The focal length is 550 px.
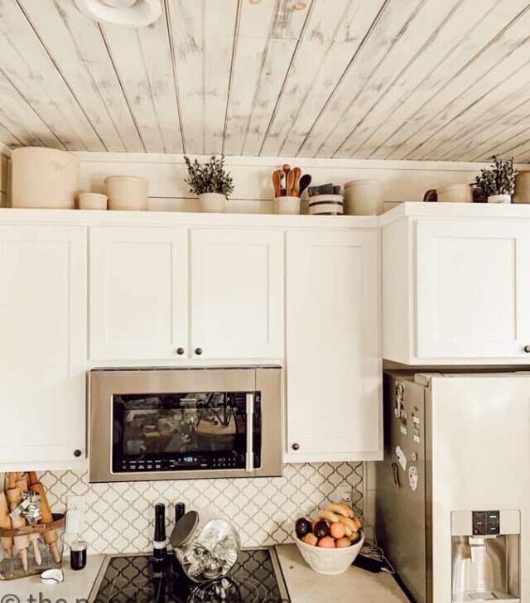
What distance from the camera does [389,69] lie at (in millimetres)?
1544

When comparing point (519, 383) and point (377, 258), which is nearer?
point (519, 383)

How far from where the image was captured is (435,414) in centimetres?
184

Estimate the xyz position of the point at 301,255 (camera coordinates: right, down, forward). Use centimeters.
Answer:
(14, -18, 216)

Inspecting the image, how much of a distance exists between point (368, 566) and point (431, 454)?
671mm

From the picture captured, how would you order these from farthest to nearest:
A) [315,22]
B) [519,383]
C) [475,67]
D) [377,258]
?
[377,258]
[519,383]
[475,67]
[315,22]

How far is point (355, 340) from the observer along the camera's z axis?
218cm

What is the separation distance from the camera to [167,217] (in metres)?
2.10

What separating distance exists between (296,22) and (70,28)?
21.1 inches

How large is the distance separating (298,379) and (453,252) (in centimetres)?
74

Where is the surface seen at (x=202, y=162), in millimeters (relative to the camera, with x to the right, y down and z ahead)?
(-268, -595, 2377)

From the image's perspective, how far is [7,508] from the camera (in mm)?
2160

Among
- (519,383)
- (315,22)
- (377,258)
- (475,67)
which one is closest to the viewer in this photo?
(315,22)

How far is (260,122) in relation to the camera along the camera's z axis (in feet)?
6.48

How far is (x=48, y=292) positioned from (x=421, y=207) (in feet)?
4.56

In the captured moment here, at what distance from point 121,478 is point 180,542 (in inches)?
13.5

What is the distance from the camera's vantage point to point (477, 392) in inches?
73.2

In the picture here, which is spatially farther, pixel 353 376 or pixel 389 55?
pixel 353 376

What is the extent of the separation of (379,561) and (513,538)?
570mm

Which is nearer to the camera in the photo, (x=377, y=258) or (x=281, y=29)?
(x=281, y=29)

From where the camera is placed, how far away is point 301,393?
215 centimetres

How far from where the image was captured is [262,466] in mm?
2094

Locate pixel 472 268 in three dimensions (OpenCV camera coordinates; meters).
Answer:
(0.74, -0.12, 1.97)
